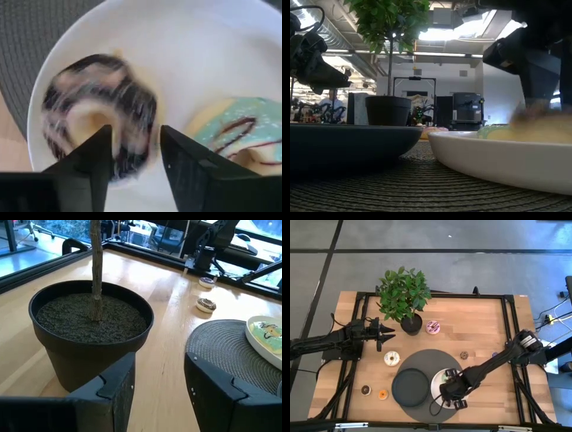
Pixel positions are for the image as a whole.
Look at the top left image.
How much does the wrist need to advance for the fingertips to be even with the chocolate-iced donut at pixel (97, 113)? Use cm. For the fingertips to be even with the chocolate-iced donut at pixel (97, 113), the arm must advance 0.7 centimeters.
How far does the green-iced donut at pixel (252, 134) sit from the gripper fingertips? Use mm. The distance from the fingertips to the green-iced donut at pixel (252, 134) is 66 millimeters.
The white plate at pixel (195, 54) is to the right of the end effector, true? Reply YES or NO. YES.
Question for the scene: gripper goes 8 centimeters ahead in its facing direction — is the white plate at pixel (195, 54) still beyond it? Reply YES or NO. NO.
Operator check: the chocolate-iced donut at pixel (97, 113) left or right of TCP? In this image, the chocolate-iced donut at pixel (97, 113) sits on the gripper's left.
